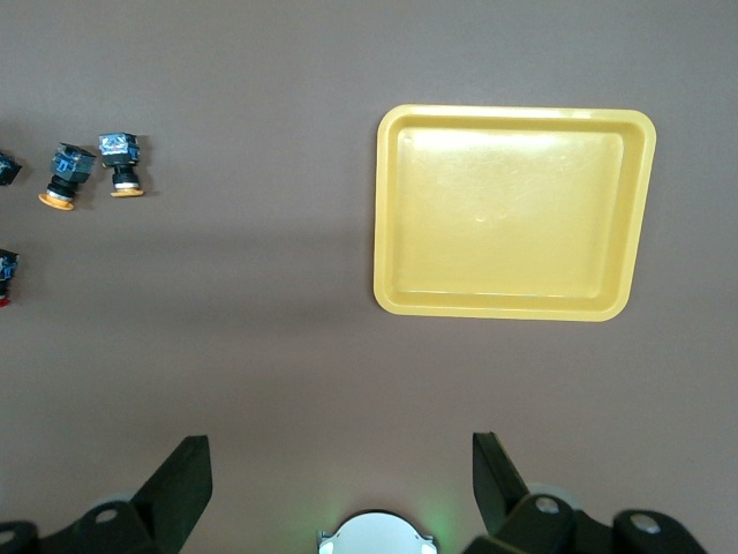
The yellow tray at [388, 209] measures 0.336 meters across.
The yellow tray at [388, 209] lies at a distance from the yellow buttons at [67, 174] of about 0.409 meters.
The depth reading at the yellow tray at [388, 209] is 0.571 meters.
